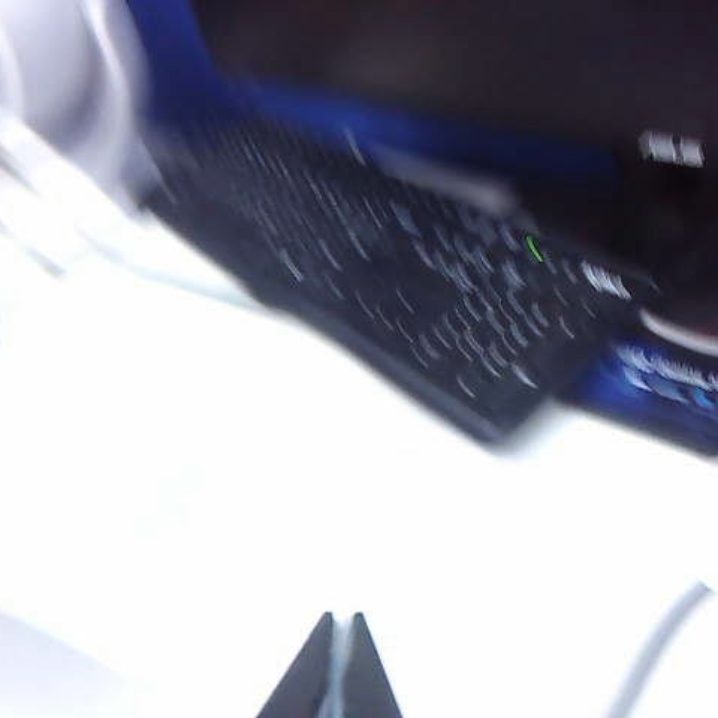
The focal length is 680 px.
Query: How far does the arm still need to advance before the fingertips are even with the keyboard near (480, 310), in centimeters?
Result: That'd be 32.6 centimeters.
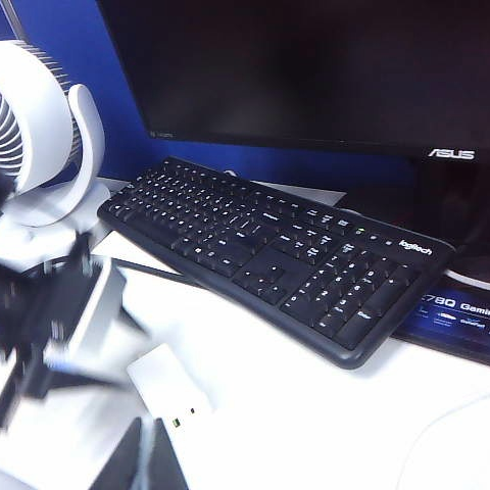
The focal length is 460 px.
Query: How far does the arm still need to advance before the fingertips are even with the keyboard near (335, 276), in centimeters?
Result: That'd be 29.3 centimeters.
